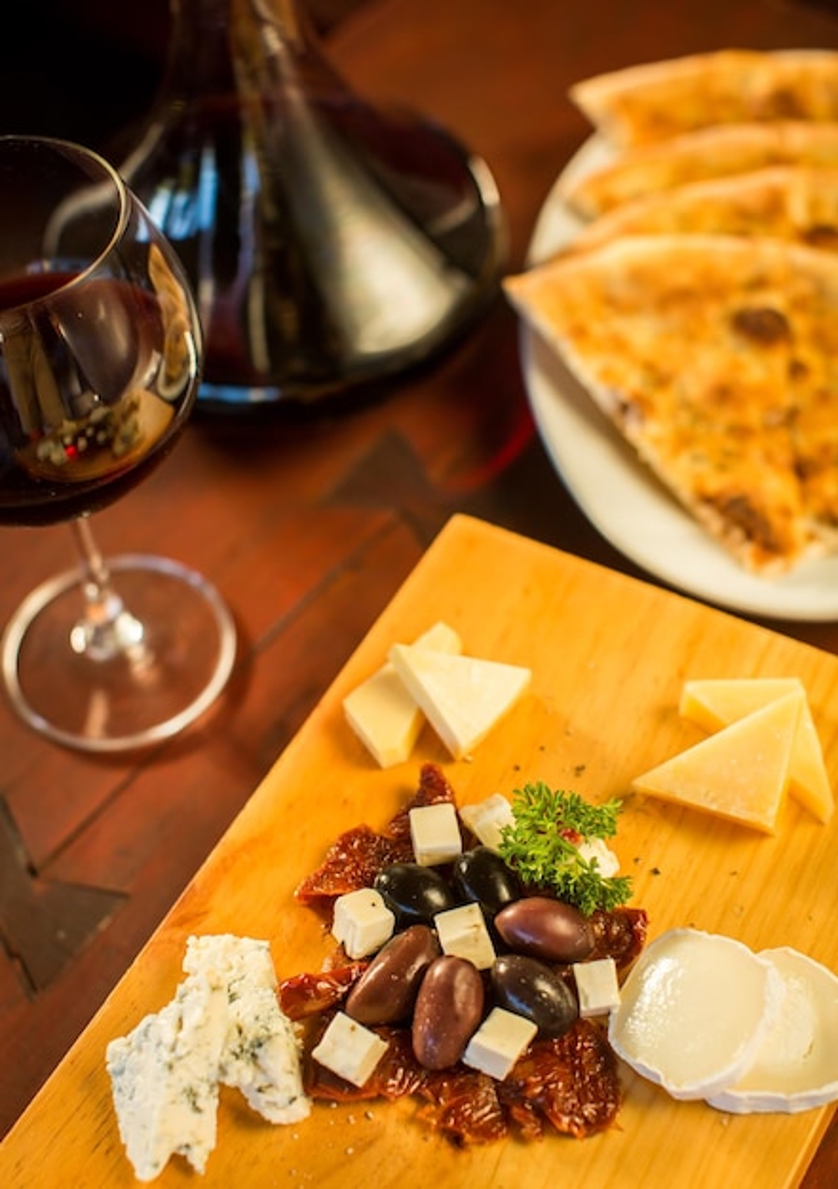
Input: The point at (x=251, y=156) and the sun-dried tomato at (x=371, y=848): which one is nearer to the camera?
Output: sun-dried tomato at (x=371, y=848)
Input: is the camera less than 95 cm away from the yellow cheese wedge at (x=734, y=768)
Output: Yes
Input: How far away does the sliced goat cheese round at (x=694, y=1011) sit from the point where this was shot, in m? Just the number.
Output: 0.566
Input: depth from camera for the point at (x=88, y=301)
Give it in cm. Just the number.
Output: 58.4
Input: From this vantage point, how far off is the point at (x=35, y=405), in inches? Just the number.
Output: 23.1
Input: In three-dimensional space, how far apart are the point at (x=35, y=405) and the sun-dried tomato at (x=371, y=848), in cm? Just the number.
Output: 15.8
